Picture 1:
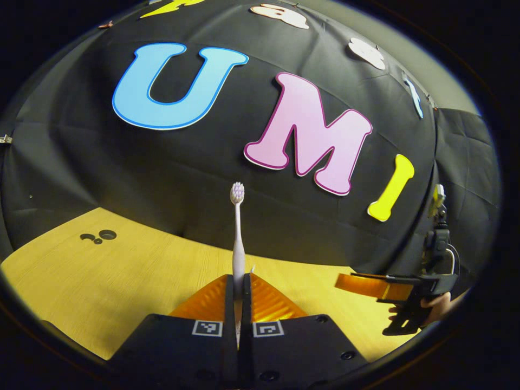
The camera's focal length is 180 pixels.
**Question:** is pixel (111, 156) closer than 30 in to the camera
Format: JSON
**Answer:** {"value": true}

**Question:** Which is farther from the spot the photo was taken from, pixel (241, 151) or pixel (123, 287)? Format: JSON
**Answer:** {"value": "pixel (241, 151)"}

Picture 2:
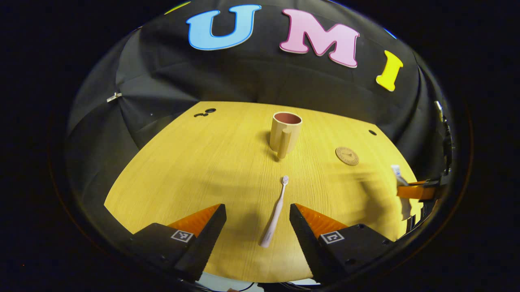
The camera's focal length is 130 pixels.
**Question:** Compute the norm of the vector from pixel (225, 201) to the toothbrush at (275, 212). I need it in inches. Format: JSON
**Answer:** {"value_in": 3.7}

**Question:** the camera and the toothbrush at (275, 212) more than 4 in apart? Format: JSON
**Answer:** {"value": true}

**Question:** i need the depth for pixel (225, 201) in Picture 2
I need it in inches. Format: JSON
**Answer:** {"value_in": 8.7}

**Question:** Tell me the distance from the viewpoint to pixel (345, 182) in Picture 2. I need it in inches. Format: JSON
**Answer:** {"value_in": 10.6}

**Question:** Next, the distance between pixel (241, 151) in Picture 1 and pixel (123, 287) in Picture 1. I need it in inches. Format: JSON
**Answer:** {"value_in": 17.0}

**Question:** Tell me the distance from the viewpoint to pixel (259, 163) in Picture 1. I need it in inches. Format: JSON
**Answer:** {"value_in": 16.8}

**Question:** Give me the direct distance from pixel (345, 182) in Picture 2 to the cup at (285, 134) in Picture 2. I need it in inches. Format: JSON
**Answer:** {"value_in": 8.4}

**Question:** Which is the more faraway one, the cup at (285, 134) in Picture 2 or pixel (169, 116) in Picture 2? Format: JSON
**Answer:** {"value": "pixel (169, 116) in Picture 2"}

